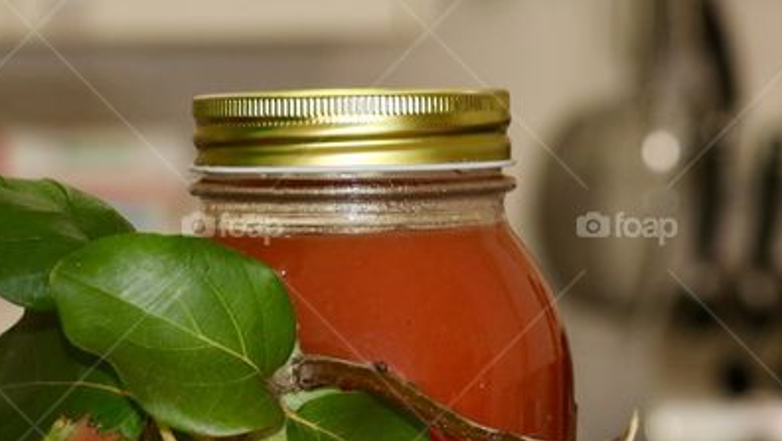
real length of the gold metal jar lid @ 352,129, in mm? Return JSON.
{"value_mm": 72}

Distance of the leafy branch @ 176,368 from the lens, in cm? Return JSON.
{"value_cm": 78.7}

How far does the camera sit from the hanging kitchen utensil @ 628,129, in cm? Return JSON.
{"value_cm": 233.9}

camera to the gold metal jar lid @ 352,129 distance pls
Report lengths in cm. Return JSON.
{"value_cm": 81.8}

